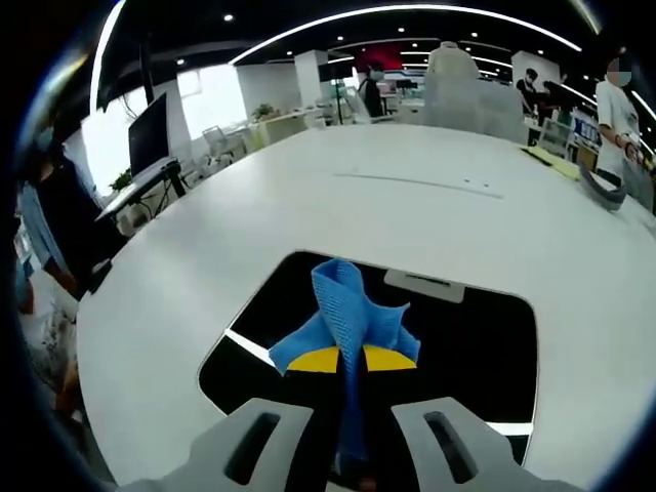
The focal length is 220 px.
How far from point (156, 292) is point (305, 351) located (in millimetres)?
237

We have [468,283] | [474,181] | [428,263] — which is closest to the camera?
[468,283]

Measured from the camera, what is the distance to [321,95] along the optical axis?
4.616m

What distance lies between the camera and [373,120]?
1.608 meters

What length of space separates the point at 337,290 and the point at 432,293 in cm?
7.7

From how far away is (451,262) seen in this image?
0.181 m

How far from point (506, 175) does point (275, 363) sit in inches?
18.79

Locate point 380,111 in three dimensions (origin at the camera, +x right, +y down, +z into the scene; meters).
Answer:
(0.352, -1.246, 1.610)

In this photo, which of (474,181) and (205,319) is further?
(474,181)

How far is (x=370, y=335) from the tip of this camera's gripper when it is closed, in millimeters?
11

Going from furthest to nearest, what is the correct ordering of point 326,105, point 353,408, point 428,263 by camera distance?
point 326,105, point 428,263, point 353,408

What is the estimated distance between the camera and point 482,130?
662mm

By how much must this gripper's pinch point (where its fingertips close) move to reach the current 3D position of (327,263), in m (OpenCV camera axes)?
(-0.020, -0.047, 0.017)

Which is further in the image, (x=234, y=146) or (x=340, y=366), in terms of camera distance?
(x=234, y=146)

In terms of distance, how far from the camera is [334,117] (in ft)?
11.763

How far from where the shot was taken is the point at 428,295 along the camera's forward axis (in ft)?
0.502

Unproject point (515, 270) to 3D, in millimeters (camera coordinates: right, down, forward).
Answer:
(167, 18, 159)

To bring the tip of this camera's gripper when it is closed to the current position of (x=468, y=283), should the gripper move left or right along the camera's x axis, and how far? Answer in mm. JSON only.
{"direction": "right", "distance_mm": 97}

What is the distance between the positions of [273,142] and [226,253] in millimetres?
3621

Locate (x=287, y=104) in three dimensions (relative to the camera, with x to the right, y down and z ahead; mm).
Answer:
(-1504, -4155, 4939)

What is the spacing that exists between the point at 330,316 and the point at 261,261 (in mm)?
129

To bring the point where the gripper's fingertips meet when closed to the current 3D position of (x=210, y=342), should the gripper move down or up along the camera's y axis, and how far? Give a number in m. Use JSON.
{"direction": "down", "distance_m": 0.022}

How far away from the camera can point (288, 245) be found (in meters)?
0.234

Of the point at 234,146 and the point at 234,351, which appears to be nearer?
the point at 234,351

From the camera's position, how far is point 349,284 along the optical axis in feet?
0.450

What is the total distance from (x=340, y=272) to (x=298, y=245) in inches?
3.99

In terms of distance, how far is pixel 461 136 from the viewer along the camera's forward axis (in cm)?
57.4
